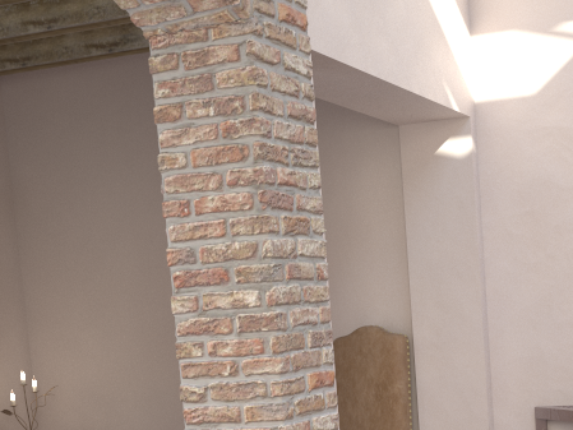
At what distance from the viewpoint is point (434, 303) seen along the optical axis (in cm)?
598

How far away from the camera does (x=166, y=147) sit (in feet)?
13.4

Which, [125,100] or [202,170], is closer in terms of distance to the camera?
[202,170]

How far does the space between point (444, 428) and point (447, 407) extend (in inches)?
4.3

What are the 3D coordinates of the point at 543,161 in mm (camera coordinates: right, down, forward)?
(1278, -273, 5844)

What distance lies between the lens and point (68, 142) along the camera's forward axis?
7.16 meters

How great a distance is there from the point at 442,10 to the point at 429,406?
1940 mm

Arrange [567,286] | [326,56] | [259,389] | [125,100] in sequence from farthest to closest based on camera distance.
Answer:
1. [125,100]
2. [567,286]
3. [326,56]
4. [259,389]

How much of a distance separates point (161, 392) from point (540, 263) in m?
2.38

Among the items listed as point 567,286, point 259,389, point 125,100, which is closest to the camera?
point 259,389

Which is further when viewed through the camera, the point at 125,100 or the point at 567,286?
the point at 125,100

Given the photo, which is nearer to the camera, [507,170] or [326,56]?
[326,56]

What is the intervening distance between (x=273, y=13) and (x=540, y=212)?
2.26 m

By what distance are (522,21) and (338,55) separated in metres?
1.71

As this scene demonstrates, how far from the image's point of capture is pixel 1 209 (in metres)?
7.22

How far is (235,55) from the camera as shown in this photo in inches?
156

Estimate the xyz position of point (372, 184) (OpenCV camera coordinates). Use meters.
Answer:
(0.45, -0.16, 6.27)

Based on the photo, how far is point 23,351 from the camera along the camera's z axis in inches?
283

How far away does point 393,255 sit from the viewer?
6.19 metres

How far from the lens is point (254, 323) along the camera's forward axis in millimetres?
3902

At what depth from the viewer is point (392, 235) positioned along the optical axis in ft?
20.3

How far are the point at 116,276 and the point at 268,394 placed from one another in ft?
10.7

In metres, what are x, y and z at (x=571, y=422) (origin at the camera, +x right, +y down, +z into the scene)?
(1.43, 1.03, 5.69)
